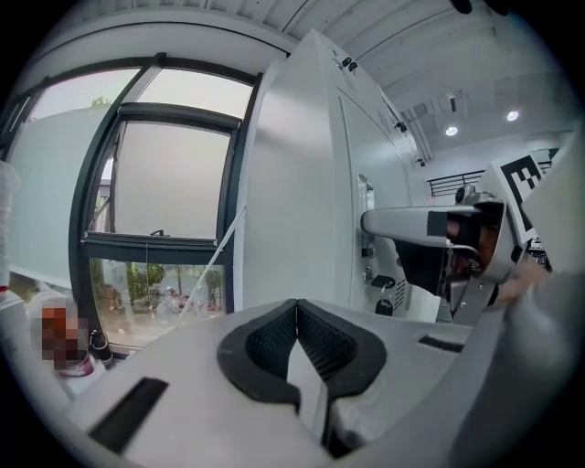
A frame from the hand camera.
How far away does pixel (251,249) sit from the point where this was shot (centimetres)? 37.3cm, roughly.
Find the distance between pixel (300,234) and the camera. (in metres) The depth is 0.180m.
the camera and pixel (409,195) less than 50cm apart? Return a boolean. true
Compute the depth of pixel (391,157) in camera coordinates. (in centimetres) Around 25.5cm.
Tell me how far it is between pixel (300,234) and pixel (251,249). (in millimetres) Roughly 234mm.
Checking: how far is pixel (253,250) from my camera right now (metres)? Roughly 0.358m from the viewpoint.
